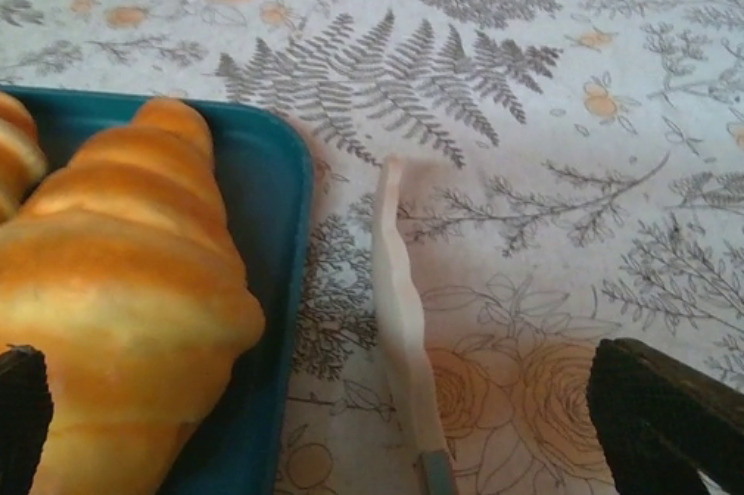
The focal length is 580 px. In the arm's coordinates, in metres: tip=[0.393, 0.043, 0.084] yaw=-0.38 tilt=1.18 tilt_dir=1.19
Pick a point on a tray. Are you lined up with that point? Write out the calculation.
Tray: at (221, 481)
Spot straight below the gripper: (320, 483)
Error right in the picture ≈ -0.026 m
Error up in the picture ≈ -0.001 m
Picture right, in the arm's axes = (cos(yaw), sin(yaw)) = (cos(-0.38), sin(-0.38)) = (0.929, -0.371)
Picture up, in the arm's axes = (-sin(yaw), cos(yaw)) = (0.371, 0.929)
Move = error right × picture right + error up × picture up = -0.026 × (0.929, -0.371) + (-0.001) × (0.371, 0.929) = (-0.025, 0.009) m
Target = tip + move = (0.393, 0.043) + (-0.025, 0.009) = (0.368, 0.052) m
Distance to move = √((-0.025)² + 0.009²) = 0.027 m
Lined up (within 0.02 m)? 0.027 ≥ 0.02, so no
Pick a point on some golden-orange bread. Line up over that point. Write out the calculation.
Golden-orange bread: at (117, 271)
Spot straight below the gripper: (320, 483)
Error right in the picture ≈ -0.046 m
Error up in the picture ≈ 0.031 m
Picture right, in the arm's axes = (cos(yaw), sin(yaw)) = (cos(-0.38), sin(-0.38)) = (0.929, -0.371)
Picture up, in the arm's axes = (-sin(yaw), cos(yaw)) = (0.371, 0.929)
Move = error right × picture right + error up × picture up = -0.046 × (0.929, -0.371) + 0.031 × (0.371, 0.929) = (-0.031, 0.046) m
Target = tip + move = (0.393, 0.043) + (-0.031, 0.046) = (0.362, 0.089) m
Distance to move = √((-0.031)² + 0.046²) = 0.055 m
Lined up to begin with (within 0.02 m)? 0.055 ≥ 0.02, so no
